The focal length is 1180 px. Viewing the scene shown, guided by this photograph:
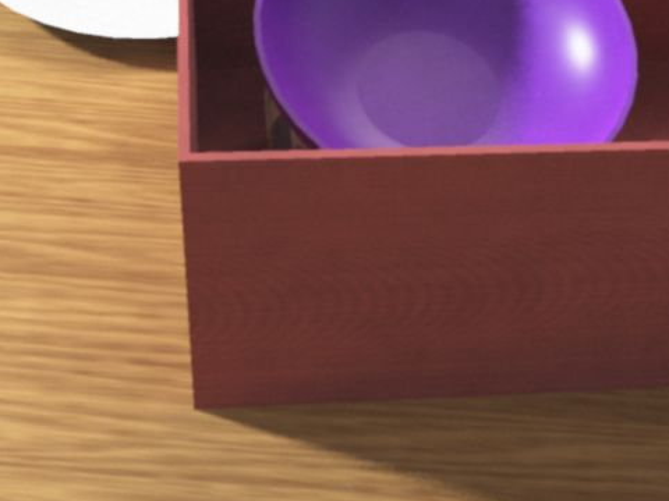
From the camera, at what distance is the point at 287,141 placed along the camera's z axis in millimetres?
606

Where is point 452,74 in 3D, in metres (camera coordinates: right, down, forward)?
(0.061, -0.091, 0.609)

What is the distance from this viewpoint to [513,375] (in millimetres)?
583

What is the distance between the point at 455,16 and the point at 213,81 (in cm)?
18.1

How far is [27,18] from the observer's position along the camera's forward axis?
77.5cm

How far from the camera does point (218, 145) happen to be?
0.700 meters

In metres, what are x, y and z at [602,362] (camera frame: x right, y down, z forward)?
(0.132, 0.055, 0.581)

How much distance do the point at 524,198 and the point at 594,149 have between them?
36 mm

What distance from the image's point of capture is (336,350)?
1.816 feet

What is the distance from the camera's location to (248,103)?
0.726m

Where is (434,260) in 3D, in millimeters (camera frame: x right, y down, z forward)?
(43, 5, 511)

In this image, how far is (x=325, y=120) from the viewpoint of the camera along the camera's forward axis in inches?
22.77

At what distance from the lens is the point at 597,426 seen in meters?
0.586

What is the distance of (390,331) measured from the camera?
21.53 inches
